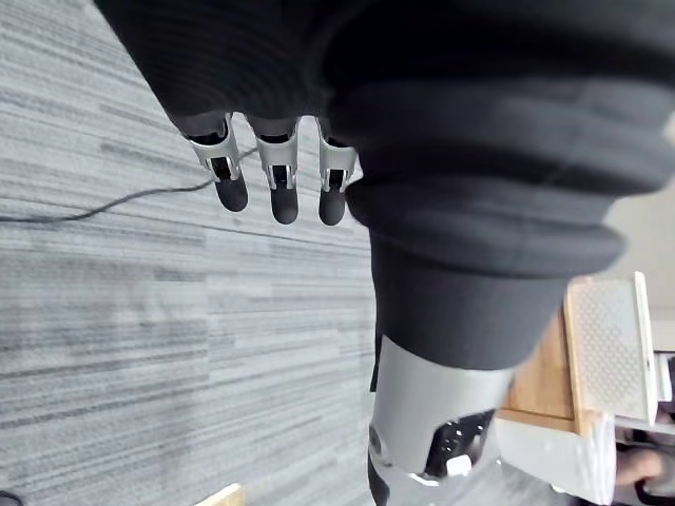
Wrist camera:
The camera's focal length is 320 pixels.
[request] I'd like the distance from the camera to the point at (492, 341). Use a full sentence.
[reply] The point at (492, 341) has a depth from the camera of 7.5 centimetres.
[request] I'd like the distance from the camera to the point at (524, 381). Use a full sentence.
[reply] The point at (524, 381) has a depth from the camera of 101.5 centimetres.
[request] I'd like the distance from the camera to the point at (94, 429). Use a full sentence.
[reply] The point at (94, 429) has a depth from the camera of 47.8 centimetres.
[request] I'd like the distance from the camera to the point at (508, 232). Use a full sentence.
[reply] The point at (508, 232) has a depth from the camera of 6.1 centimetres.
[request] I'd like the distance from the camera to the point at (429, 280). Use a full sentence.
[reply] The point at (429, 280) has a depth from the camera of 7.2 centimetres.
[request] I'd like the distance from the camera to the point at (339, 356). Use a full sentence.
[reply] The point at (339, 356) has a depth from the camera of 81.0 centimetres.
